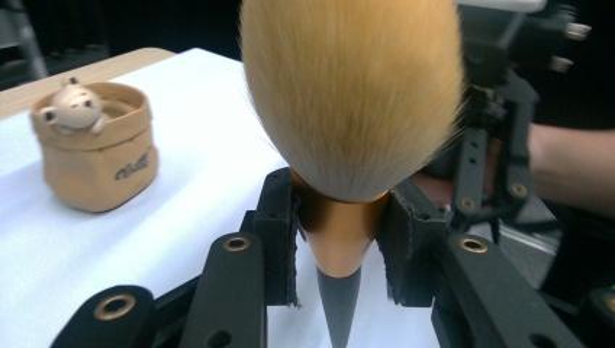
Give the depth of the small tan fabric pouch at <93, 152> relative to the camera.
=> 22.1 cm
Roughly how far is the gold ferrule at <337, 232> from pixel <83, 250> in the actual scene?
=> 21.8 cm
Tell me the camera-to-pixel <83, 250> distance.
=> 22.6 cm
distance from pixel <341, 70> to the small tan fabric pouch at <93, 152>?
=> 22.6 cm
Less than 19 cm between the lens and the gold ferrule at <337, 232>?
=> Yes
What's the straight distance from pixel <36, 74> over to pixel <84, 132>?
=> 168.3 cm
